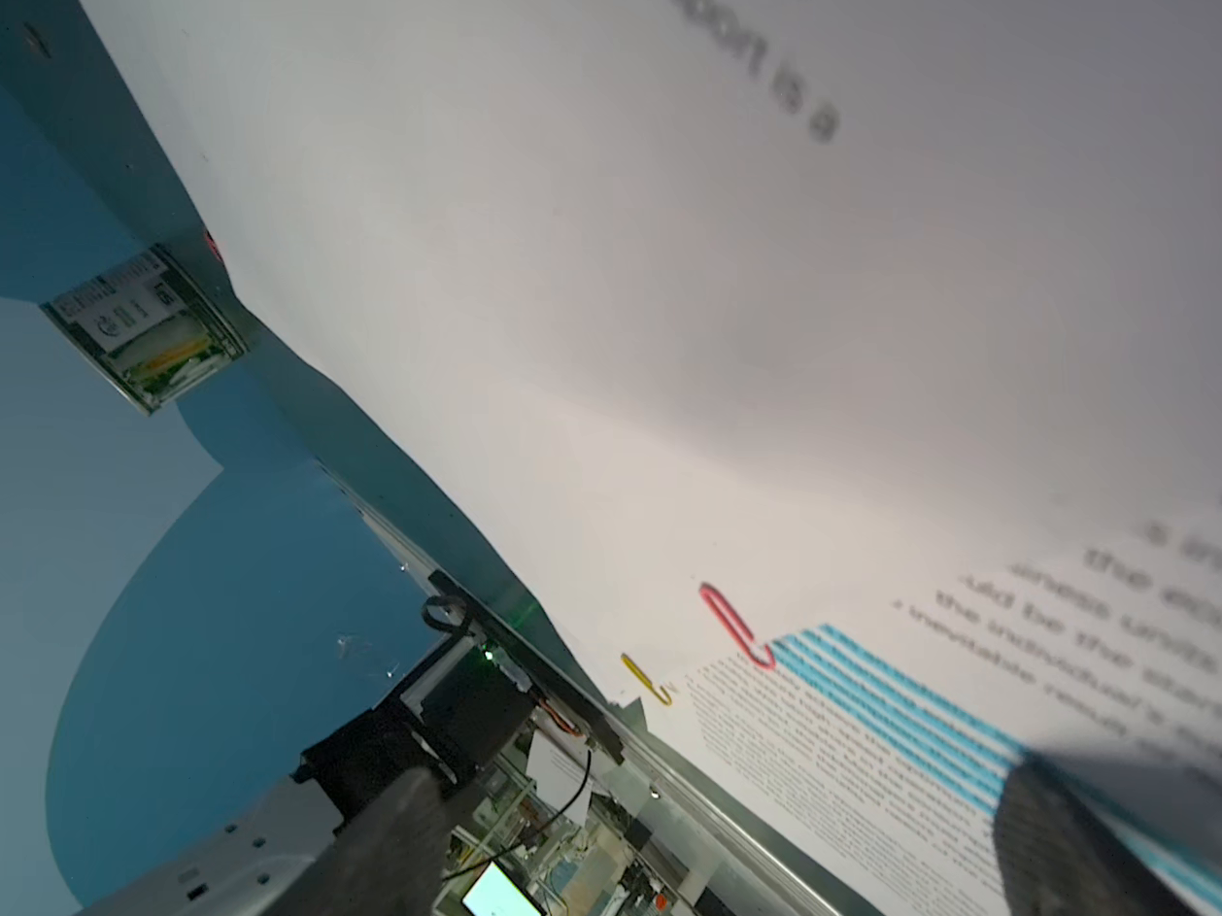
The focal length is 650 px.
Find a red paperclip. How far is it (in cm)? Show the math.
Position in the image: (709, 594)
Endpoints: (700, 587), (773, 668)
Size in pixels = sqrt((773 - 700)^2 + (668 - 587)^2) = 109 px
True size ≈ 2.2 cm
Distance from the camera = focal length * true size / size in pixels = 650 * 2.2 / 109 = 13.1 cm
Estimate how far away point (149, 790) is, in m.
0.623
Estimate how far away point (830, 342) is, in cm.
6.6
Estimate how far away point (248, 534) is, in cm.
62.3
